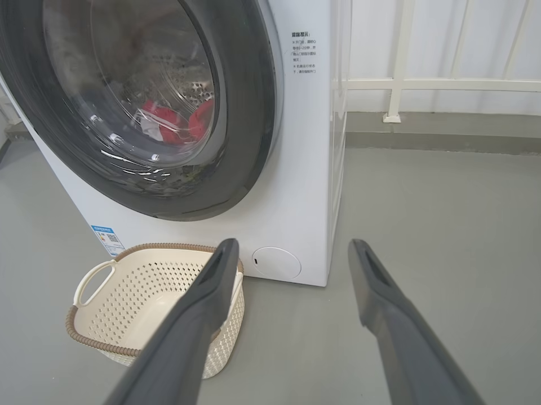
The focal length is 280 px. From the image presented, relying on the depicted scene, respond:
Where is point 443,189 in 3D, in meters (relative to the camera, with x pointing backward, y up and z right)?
(-0.830, 0.041, 0.542)

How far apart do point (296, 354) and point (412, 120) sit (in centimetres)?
102.6

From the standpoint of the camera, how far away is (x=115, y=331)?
0.546m

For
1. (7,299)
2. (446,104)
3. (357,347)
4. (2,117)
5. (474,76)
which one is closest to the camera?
(357,347)

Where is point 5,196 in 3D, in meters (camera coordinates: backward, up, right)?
(-1.121, 0.024, -1.060)

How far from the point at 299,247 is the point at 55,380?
505 millimetres

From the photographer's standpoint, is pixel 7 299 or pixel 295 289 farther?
pixel 7 299

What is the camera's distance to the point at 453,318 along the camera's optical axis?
0.499 m

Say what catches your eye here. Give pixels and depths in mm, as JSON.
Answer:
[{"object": "white railing", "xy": [488, 86], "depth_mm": 950}]

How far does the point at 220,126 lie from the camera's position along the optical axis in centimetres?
37.4

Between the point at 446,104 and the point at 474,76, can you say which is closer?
the point at 474,76

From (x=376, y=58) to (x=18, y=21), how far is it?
1.023 m

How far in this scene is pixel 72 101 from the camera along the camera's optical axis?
46.6cm

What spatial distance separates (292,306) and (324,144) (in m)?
0.350

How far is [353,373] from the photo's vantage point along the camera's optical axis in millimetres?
448

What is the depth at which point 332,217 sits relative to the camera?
1.759ft

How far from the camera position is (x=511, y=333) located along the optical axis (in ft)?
1.509

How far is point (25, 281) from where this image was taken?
2.353ft
